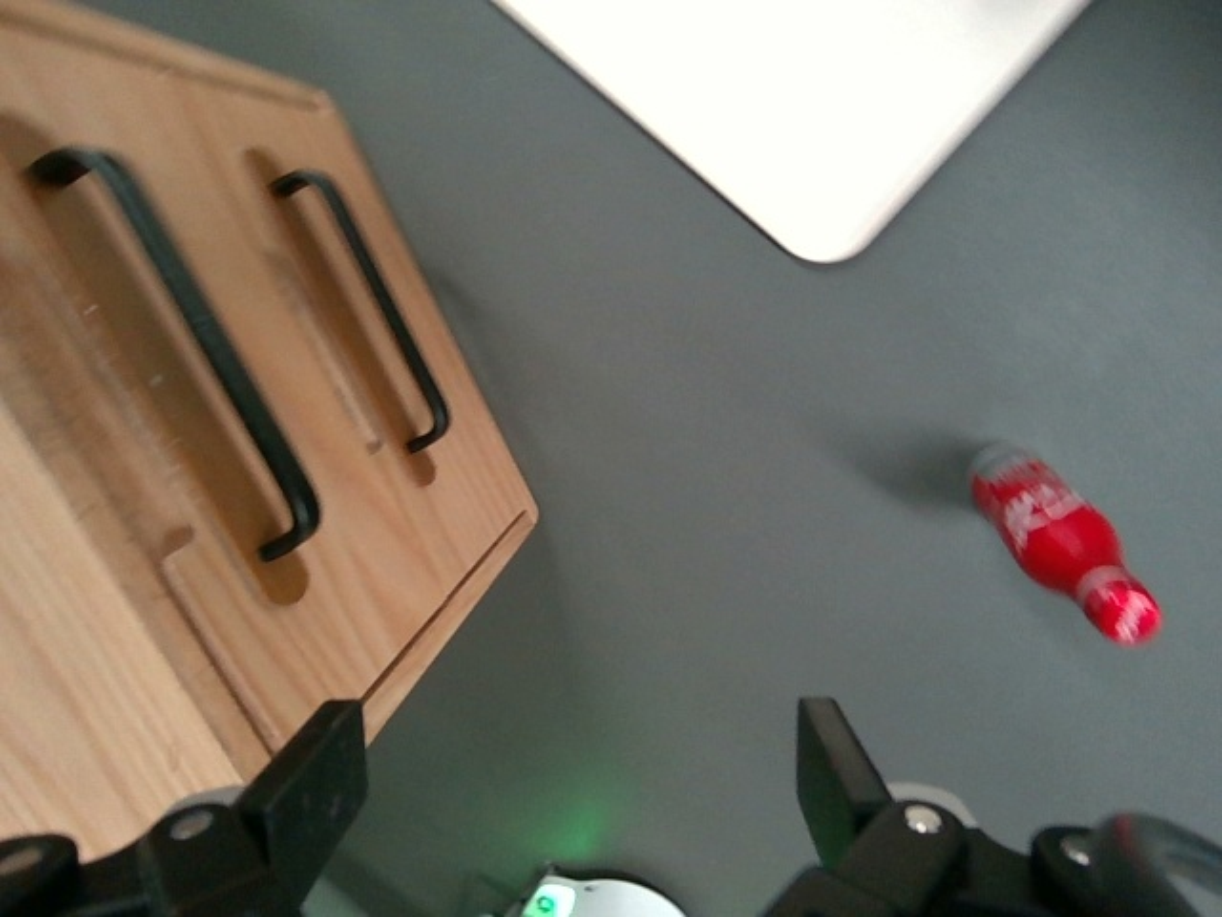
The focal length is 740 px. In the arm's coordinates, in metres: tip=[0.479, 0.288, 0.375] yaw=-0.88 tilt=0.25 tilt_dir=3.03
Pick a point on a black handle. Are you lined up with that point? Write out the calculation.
Black handle: pixel (69, 163)
Spot straight below the gripper: (706, 372)
Offset right in the image ≈ -0.211 m
Offset up in the image ≈ 0.125 m
Image right, in the arm's axes = (cos(yaw), sin(yaw)) = (cos(-0.88), sin(-0.88)) = (0.637, -0.771)
Image up, in the arm's axes = (-sin(yaw), cos(yaw)) = (0.771, 0.637)
Move = offset right · image right + offset up · image up = -0.211 · (0.637, -0.771) + 0.125 · (0.771, 0.637) = (-0.038, 0.242) m
New position = tip + move = (0.479, 0.288) + (-0.038, 0.242) = (0.441, 0.530) m
Length of the move = √((-0.038)² + 0.242²) = 0.245 m
Lined up (within 0.02 m)? 0.245 ≥ 0.02, so no
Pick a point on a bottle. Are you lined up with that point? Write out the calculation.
Bottle: pixel (1062, 543)
Spot straight below the gripper: (706, 372)
Offset right in the image ≈ 0.205 m
Offset up in the image ≈ -0.072 m
Image right, in the arm's axes = (cos(yaw), sin(yaw)) = (cos(-0.88), sin(-0.88)) = (0.637, -0.771)
Image up, in the arm's axes = (-sin(yaw), cos(yaw)) = (0.771, 0.637)
Move = offset right · image right + offset up · image up = 0.205 · (0.637, -0.771) + (-0.072) · (0.771, 0.637) = (0.075, -0.204) m
New position = tip + move = (0.479, 0.288) + (0.075, -0.204) = (0.554, 0.084) m
Length of the move = √(0.075² + (-0.204)²) = 0.217 m
Lined up (within 0.02 m)? 0.217 ≥ 0.02, so no
